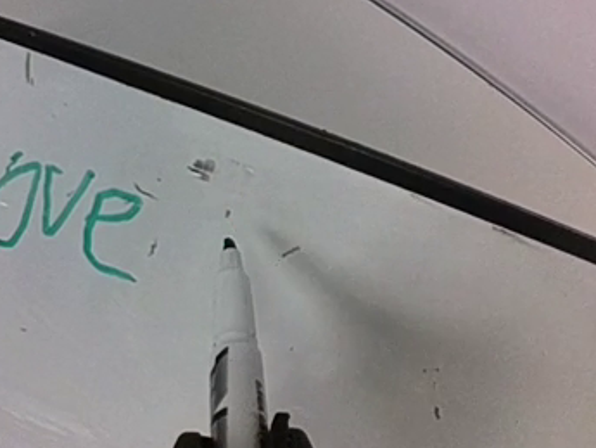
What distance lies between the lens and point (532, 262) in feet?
0.466

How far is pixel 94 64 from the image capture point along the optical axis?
14.5 centimetres

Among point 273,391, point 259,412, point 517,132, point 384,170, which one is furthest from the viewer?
point 517,132

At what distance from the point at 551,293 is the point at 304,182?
0.228 ft

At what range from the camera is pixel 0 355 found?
7.08 inches

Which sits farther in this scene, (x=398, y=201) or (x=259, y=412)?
(x=398, y=201)

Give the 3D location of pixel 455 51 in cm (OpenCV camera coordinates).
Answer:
(17.2, -18.2, 60.9)

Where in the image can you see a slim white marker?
[237, 372]

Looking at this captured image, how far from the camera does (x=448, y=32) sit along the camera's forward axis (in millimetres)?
602

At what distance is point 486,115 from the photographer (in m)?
0.508

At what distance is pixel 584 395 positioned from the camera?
150 mm

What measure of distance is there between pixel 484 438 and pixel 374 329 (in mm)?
48

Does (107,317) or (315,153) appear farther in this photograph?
(107,317)

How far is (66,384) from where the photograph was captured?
17.7cm

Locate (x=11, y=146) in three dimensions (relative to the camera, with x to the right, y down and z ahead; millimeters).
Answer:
(-82, -21, 156)

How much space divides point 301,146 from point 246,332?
0.174 feet

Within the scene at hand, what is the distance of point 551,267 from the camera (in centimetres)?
14.1

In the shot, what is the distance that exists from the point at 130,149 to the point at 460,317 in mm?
96
